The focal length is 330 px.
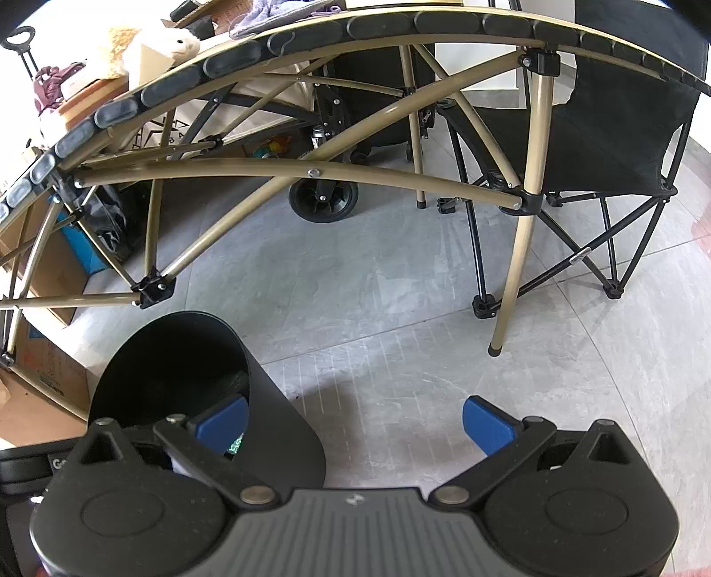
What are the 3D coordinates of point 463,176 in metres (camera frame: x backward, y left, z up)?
(-0.557, -0.199, 0.270)

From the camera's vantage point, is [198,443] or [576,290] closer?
[198,443]

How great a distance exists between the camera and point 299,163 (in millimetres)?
224

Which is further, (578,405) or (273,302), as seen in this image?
(273,302)

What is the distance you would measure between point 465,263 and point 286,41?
0.616 metres

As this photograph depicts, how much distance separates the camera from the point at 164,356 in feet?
1.159

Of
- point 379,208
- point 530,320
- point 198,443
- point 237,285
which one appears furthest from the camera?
point 379,208

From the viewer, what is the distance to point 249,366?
265 mm

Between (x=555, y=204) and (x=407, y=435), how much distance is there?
698 millimetres

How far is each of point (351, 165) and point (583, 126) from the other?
53.6cm

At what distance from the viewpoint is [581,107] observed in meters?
0.436

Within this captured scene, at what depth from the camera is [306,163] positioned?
22.5cm

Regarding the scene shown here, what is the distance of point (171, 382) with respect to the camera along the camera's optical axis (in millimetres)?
377

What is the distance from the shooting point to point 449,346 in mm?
555

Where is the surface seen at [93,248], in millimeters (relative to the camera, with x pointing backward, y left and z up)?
(-833, 888, 244)

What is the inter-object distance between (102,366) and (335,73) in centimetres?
90.1

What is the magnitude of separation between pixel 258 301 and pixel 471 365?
449 millimetres

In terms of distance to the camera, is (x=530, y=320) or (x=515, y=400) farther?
(x=530, y=320)

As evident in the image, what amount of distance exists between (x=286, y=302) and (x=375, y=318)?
19.3 cm

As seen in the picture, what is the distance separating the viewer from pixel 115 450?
0.066 m

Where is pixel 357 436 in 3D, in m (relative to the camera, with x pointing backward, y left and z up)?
(-0.494, 0.000, -0.180)

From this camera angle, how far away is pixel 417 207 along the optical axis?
0.786m

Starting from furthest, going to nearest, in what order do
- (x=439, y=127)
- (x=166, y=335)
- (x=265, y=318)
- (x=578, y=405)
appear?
(x=439, y=127), (x=265, y=318), (x=578, y=405), (x=166, y=335)
